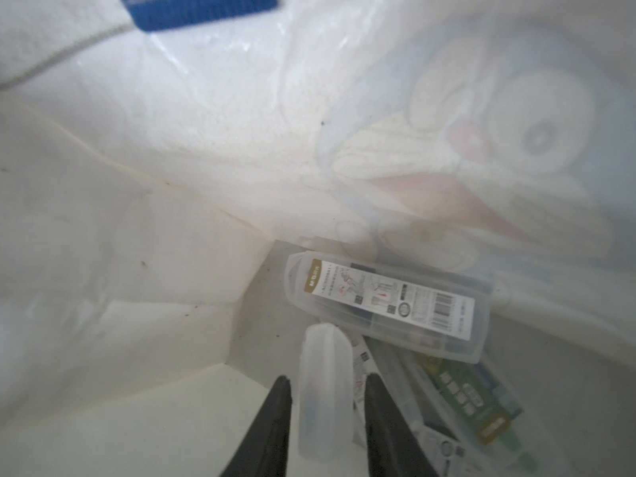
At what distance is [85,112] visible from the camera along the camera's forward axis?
0.308 ft

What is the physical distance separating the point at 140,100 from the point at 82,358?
10.1 cm

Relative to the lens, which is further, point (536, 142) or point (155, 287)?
point (155, 287)

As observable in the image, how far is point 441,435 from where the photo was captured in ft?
0.586

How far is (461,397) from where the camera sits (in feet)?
0.539

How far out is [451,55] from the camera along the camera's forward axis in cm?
6.3

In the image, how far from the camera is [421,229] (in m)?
0.157

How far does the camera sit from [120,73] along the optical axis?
84mm

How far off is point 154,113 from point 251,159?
1.44 inches

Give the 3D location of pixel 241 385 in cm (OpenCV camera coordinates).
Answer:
(-6.6, 11.9, 23.6)

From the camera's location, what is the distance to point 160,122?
98 millimetres

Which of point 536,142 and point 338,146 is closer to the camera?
point 536,142

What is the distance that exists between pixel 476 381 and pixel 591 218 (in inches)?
5.02

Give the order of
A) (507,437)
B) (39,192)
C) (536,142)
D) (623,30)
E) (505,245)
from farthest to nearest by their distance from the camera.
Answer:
(507,437), (505,245), (39,192), (536,142), (623,30)

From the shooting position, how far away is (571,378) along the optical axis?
0.571ft

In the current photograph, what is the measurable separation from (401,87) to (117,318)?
5.47 inches

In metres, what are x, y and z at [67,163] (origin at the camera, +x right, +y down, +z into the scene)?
(-0.091, -0.026, 0.101)
